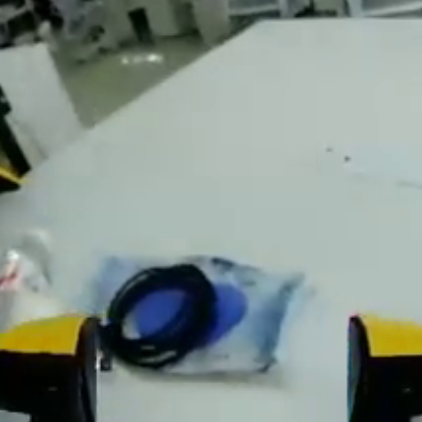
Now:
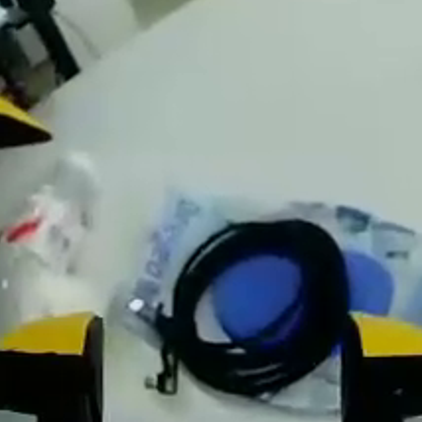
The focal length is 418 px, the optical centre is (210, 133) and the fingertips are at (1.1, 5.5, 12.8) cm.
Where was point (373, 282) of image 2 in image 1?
[232, 300]
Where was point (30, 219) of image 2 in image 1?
[7, 273]
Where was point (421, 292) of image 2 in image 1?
[263, 305]
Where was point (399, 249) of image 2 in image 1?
[250, 280]
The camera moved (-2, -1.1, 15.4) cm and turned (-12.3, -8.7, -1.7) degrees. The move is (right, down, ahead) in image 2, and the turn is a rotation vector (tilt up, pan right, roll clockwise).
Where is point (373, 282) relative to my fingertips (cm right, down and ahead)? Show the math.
In image 1: (232, 300)
Lens distortion: too large to triangulate
Depth: about 20.8 cm
Right of the camera: about 9.0 cm
Down from the camera: about 8.3 cm
From the fingertips = (right, down, depth) - fingertips = (9.0, 8.3, 20.8) - (1.1, 5.5, 12.8) = (7.9, 2.8, 8.0) cm
Would closing now pinch that exact spot? no
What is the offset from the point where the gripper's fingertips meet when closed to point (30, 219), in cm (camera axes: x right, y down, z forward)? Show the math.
In image 1: (7, 273)
Lens distortion: too large to triangulate
Depth: about 27.8 cm
Right of the camera: about -13.0 cm
Down from the camera: about 6.3 cm
From the fingertips = (right, down, depth) - fingertips = (-13.0, 6.3, 27.8) - (1.1, 5.5, 12.8) = (-14.1, 0.8, 15.0) cm
Would closing now pinch that exact spot? no
